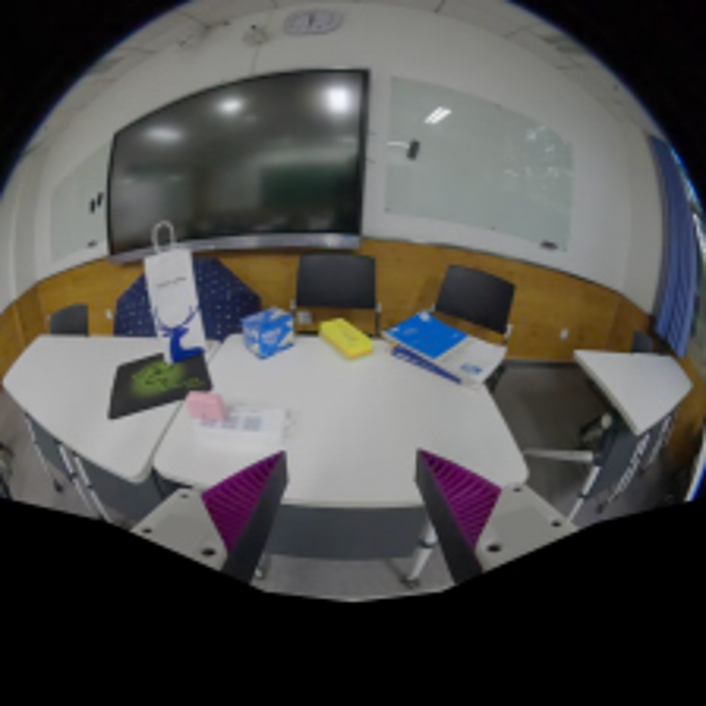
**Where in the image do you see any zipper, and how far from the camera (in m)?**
not in frame

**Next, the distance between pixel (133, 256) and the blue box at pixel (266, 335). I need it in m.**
1.627 metres

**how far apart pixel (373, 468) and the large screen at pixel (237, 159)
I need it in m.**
1.596 metres

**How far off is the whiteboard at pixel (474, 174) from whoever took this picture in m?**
1.323 metres

